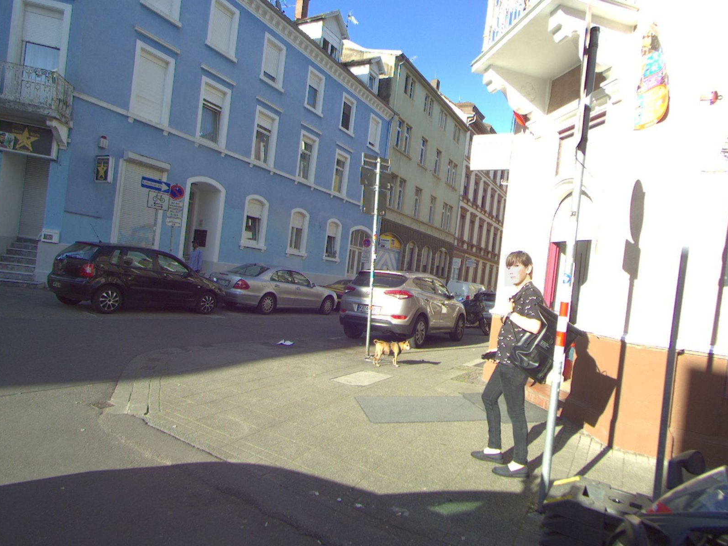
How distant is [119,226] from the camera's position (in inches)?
550

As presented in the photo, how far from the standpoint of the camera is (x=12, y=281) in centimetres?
1218

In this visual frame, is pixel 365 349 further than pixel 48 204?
No

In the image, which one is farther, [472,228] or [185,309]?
[472,228]

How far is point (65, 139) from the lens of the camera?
1254 centimetres

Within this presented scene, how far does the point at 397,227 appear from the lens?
28.9 m

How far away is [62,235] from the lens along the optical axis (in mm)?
12721

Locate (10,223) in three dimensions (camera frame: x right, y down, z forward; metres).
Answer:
(-9.79, -1.32, 13.10)

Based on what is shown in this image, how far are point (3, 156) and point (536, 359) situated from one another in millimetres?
14538

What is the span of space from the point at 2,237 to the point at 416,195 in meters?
23.8

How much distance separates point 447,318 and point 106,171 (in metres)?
10.1

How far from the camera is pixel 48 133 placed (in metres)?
12.5

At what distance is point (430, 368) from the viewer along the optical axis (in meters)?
7.56

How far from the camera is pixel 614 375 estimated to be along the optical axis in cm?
438

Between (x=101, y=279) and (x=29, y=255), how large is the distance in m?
5.25

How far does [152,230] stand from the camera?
1484 centimetres

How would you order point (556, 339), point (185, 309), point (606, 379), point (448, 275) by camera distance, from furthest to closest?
point (448, 275) → point (185, 309) → point (606, 379) → point (556, 339)

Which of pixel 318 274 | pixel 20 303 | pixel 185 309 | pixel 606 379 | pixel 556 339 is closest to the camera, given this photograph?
pixel 556 339

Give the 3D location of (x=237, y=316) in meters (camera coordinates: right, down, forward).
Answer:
(-3.42, 1.16, 12.44)

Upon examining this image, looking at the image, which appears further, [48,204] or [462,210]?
[462,210]

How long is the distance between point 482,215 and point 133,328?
1543 inches

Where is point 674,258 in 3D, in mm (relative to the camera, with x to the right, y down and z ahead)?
(2982, -134, 4161)

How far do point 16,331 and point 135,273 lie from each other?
3.24 meters
